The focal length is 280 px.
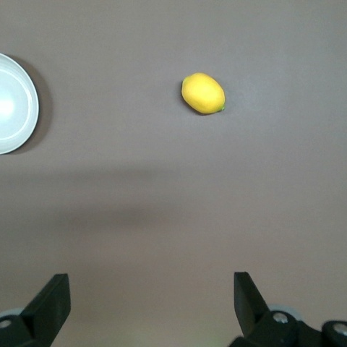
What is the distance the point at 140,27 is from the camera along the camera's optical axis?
53.1 centimetres

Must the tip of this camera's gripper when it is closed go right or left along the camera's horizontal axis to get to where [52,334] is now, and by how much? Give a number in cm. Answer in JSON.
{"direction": "left", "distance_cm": 4.3}

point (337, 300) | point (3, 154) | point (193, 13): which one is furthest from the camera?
point (337, 300)

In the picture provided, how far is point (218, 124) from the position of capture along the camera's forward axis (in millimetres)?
562

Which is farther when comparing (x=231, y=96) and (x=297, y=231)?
(x=297, y=231)

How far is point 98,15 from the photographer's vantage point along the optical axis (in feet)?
1.732

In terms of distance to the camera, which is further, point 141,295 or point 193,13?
point 141,295

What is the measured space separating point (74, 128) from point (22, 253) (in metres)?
0.310

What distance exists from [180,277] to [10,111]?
0.498 metres

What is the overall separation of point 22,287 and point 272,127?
65.7 centimetres

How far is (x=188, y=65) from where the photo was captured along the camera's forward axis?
0.542m

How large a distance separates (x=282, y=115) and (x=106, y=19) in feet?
1.275

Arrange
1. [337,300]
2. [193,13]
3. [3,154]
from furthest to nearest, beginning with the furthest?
[337,300], [3,154], [193,13]

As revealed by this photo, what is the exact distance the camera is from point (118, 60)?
54.3cm

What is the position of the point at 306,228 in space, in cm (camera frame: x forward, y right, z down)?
(59.7, 28.3, 11.8)

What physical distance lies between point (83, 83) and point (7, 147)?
201 mm

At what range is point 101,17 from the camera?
20.82 inches

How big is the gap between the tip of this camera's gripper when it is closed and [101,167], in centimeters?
44.6

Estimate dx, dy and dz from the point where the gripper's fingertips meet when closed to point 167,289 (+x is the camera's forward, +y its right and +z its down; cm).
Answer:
(46.3, -0.2, 20.1)

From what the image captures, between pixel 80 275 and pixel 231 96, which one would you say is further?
pixel 80 275

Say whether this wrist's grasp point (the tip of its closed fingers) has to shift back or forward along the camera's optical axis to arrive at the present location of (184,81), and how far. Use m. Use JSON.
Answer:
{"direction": "forward", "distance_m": 0.369}

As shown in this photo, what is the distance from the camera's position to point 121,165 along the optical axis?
0.579m

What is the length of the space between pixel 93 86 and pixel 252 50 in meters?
0.317

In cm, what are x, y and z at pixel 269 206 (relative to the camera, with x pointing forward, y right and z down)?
(59.0, 20.2, 7.1)

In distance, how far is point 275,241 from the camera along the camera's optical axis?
0.603 metres

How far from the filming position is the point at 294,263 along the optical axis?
24.04 inches

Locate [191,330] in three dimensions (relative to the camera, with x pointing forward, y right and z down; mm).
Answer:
(643, 43, 363)
